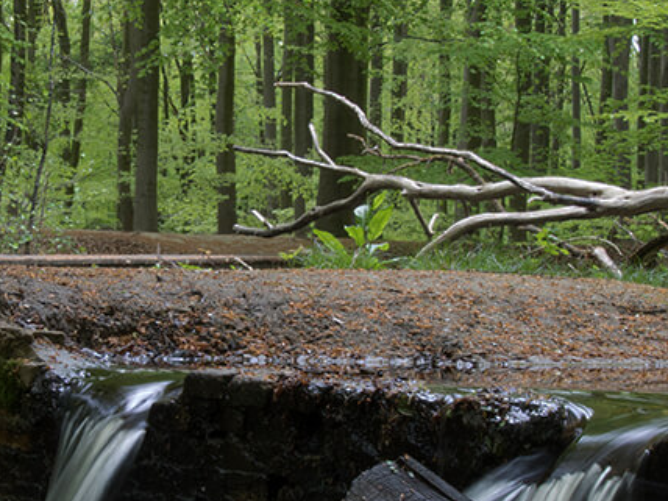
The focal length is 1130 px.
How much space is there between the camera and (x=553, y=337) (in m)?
8.72

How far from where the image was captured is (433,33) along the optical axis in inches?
767

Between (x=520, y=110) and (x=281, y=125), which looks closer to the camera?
(x=520, y=110)

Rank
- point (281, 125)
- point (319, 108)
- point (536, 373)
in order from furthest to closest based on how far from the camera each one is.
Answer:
point (319, 108) > point (281, 125) > point (536, 373)

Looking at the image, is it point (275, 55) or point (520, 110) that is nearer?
point (520, 110)

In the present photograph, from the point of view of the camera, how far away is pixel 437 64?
2572 cm

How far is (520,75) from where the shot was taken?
62.7 feet

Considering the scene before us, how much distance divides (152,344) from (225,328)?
573mm

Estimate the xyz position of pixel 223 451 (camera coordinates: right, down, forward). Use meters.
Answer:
(-0.60, 1.11, 6.13)

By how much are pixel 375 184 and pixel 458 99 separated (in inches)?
310

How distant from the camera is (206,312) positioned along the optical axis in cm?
879

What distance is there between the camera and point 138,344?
333 inches

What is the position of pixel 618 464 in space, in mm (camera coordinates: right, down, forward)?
(1291, 968, 5034)

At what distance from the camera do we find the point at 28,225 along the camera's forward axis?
16.3 meters

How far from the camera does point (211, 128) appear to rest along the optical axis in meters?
31.2

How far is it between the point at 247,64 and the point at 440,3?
448 inches

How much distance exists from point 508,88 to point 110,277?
12922 millimetres

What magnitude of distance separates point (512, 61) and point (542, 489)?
1681 centimetres

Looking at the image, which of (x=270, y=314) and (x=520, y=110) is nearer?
(x=270, y=314)

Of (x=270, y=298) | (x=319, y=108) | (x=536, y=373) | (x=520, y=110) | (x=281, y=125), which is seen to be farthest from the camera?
(x=319, y=108)

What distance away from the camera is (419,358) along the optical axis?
8.25m

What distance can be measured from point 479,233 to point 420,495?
1033 centimetres

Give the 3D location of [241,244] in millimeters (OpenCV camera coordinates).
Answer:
(-1275, -79, 15533)
